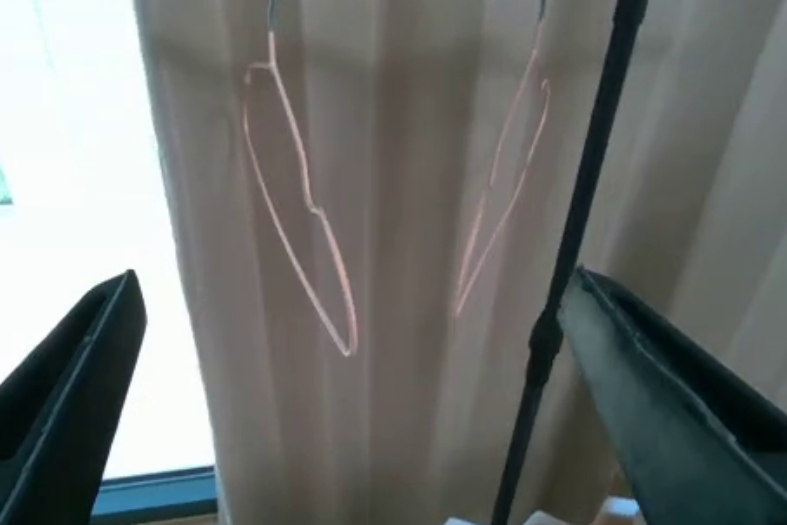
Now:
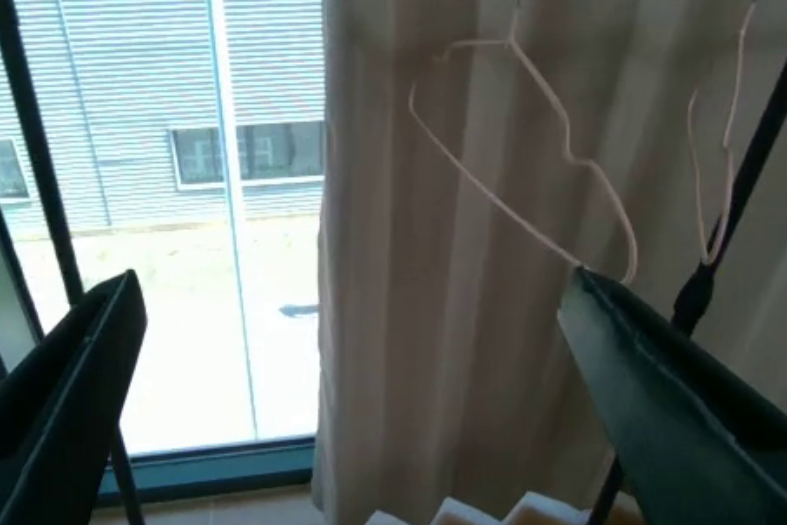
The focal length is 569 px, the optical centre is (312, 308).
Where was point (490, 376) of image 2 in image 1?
[388, 403]
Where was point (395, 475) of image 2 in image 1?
[302, 506]
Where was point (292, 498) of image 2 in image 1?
out of view
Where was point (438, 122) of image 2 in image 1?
[276, 142]
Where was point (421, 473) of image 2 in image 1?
[328, 504]
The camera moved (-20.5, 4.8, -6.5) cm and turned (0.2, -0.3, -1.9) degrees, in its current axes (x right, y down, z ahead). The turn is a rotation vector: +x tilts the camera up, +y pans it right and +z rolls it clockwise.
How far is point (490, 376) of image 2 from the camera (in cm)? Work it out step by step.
Match in image 1: (388, 403)
Lens distortion: small
Corrected for the turn = (388, 403) rotated by (-0.2, 0.3, 1.9) degrees = (388, 408)
Parallax in x = 388 - 490 = -102 px
Pixels from centre = 388 - 312 = 76 px
Depth = (focal length × move right - pixels from centre × move ahead) / parallax = (569 × (-20.5) - 76 × (-6.5)) / (-102) = (-11664.5 - (-494)) / (-102) = -11170.5 / (-102) = 109.5 cm
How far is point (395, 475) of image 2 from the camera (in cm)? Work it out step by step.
Match in image 1: (302, 506)
Lens distortion: small
Corrected for the turn = (302, 506) rotated by (-0.2, 0.3, 1.9) degrees = (298, 508)
Parallax in x = 298 - 395 = -97 px
Pixels from centre = 298 - 312 = -14 px
Depth = (focal length × move right - pixels from centre × move ahead) / parallax = (569 × (-20.5) - (-14) × (-6.5)) / (-97) = (-11664.5 - 91) / (-97) = -11755.5 / (-97) = 121.2 cm
